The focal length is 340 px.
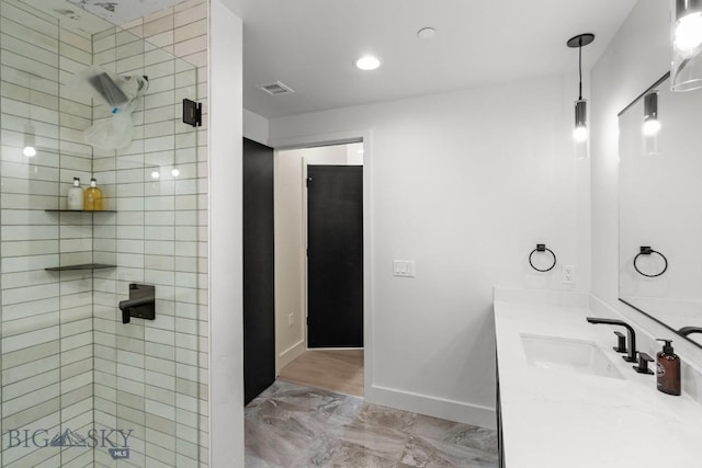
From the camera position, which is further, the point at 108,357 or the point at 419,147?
the point at 419,147

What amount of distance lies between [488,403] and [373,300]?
107 centimetres

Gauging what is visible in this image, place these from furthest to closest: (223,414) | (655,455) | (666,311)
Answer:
1. (223,414)
2. (666,311)
3. (655,455)

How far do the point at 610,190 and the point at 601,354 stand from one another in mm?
869

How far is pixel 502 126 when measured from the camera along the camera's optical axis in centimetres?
231

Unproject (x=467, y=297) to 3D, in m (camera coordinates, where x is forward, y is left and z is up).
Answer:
(2.39, -0.83, -0.45)

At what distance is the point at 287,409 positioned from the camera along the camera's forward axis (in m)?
2.62

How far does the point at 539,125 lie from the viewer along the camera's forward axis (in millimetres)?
2213

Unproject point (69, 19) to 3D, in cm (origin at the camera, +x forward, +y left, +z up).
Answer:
(143, 119, 91)

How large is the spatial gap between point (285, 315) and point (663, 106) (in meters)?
3.13

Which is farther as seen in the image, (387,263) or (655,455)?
(387,263)

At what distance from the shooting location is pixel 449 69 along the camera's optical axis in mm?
2096

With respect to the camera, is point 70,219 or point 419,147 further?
point 419,147

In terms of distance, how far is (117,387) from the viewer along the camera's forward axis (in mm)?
1638

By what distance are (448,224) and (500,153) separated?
23.3 inches

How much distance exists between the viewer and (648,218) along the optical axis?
1.35 metres

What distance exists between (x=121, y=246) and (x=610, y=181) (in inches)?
97.5

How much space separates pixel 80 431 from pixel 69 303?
2.05ft

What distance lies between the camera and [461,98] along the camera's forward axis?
241 centimetres

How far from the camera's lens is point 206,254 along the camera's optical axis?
56.9 inches

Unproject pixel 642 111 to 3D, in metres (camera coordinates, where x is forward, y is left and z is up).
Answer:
(1.40, -1.21, 0.51)

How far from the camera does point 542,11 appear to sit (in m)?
1.53

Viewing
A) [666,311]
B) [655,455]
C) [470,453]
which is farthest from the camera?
[470,453]
